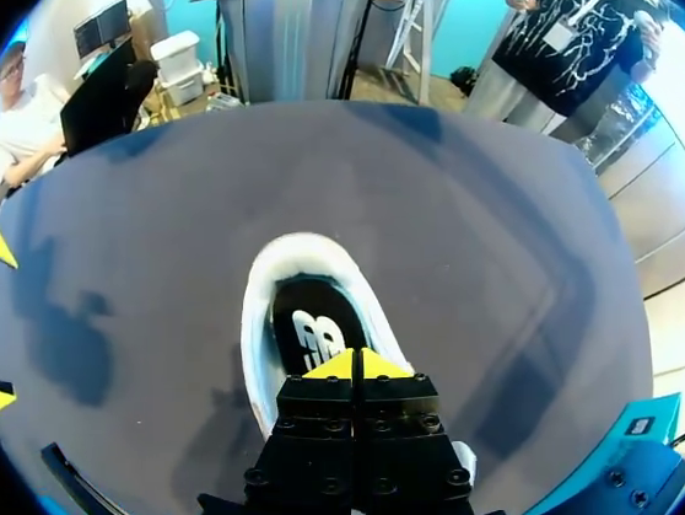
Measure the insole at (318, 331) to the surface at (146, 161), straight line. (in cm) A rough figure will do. approx. 33 cm
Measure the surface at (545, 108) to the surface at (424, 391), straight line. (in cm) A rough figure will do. approx. 105 cm
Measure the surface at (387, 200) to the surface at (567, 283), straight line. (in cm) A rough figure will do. approx. 30 cm
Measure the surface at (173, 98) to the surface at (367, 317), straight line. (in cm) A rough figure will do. approx. 201 cm
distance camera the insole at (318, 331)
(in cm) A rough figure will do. approx. 15 cm
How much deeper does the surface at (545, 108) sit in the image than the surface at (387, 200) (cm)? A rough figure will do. approx. 32 cm
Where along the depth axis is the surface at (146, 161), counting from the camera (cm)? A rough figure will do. approx. 26 cm
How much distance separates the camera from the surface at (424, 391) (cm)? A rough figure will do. approx. 7 cm
